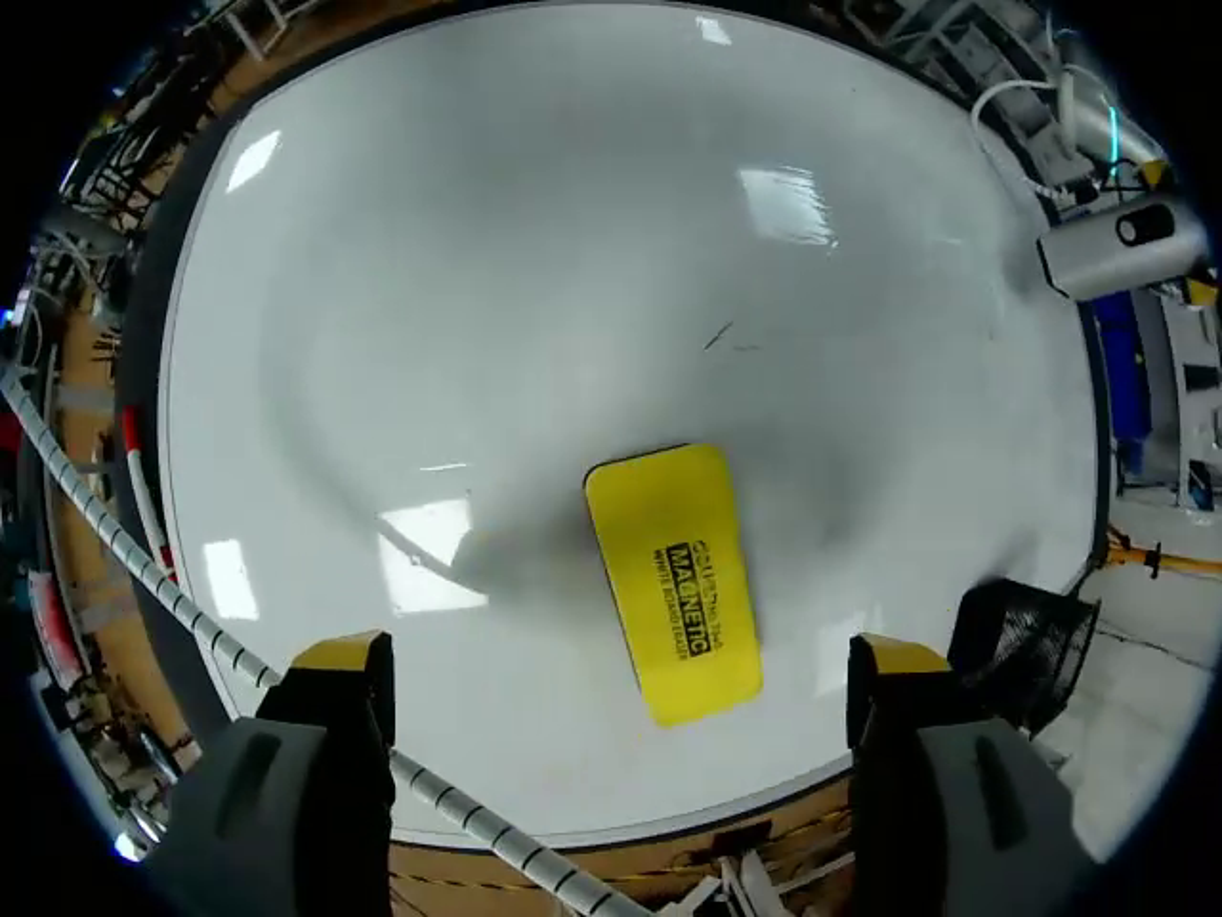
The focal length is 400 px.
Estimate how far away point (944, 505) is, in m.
0.180
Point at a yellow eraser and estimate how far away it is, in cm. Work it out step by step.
Pixel: (663, 516)
Endpoints: (616, 600), (744, 568)
Apparent size = √((744 - 616)² + (600 - 568)²) = 132 px
Real size ≈ 4.7 cm
Depth = focal length × real size / apparent size = 400 × 4.7 / 132 = 14.2 cm
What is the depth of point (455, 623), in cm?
15.3
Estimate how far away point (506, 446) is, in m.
0.154
